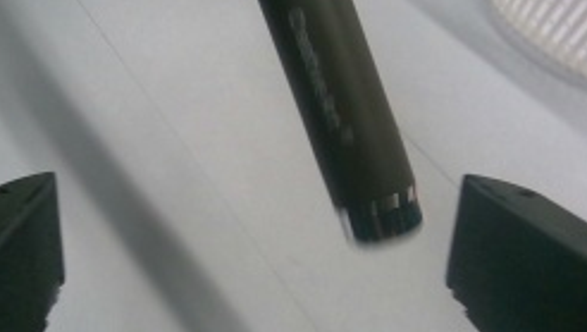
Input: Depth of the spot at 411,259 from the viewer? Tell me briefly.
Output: Roughly 22 cm from the viewpoint.
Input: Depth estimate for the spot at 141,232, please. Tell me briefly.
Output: Looks like 21 cm.
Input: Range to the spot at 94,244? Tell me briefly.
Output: Roughly 20 cm from the viewpoint.
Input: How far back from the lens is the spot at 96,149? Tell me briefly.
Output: 22 cm, roughly.
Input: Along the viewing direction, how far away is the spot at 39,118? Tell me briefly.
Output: Looks like 23 cm.
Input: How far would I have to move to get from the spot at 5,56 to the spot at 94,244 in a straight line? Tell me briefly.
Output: They're about 12 cm apart.
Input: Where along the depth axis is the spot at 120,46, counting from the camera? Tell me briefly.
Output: Approximately 26 cm.
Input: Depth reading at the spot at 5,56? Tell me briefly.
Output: 24 cm from the camera.
